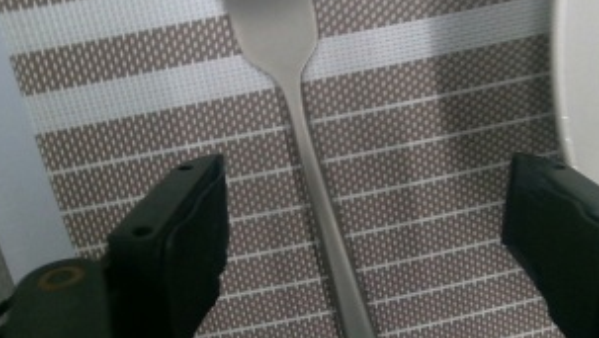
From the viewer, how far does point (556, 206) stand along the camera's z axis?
77 mm

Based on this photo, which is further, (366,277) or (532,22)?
(366,277)

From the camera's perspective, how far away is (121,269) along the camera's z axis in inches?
2.69

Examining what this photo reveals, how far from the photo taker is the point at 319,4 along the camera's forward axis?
120 mm

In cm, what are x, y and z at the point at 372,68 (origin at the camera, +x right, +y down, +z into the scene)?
(2.2, -3.0, 12.5)

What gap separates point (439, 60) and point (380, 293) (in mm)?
79

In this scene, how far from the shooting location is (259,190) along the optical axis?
135 mm

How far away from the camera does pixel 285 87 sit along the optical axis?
12.5 cm

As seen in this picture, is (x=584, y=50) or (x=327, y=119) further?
(x=327, y=119)

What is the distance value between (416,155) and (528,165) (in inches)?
1.83

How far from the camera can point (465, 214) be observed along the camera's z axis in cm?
13.8

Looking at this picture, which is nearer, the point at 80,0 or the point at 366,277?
the point at 80,0

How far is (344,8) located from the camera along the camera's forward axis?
4.72 inches

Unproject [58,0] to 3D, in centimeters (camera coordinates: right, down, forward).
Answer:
(-6.5, -4.6, 11.9)

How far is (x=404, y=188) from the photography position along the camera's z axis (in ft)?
0.444

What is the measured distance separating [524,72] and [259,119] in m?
0.082

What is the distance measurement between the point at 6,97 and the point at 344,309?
0.121 metres

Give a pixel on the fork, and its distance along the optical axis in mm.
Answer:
(277, 32), 121 mm
